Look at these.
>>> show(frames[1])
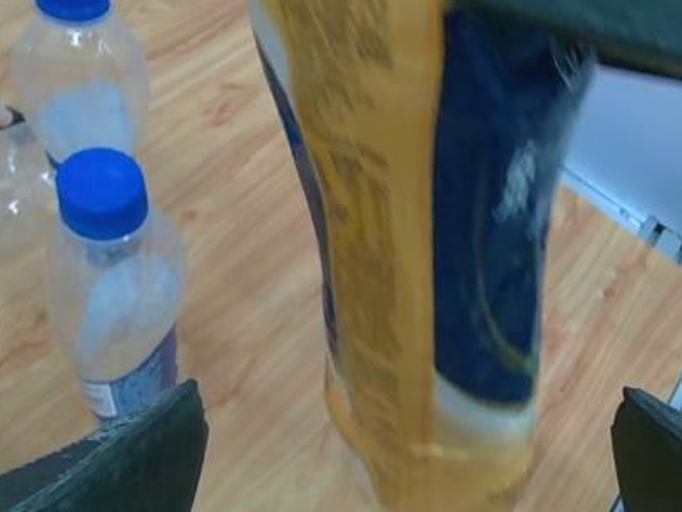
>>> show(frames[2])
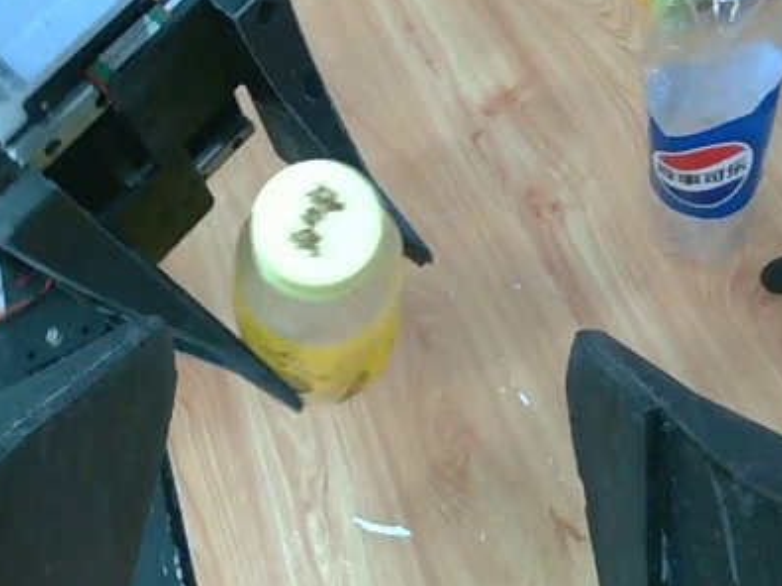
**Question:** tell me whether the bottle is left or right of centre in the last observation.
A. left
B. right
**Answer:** B.

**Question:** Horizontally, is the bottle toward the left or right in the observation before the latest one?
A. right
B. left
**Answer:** B.

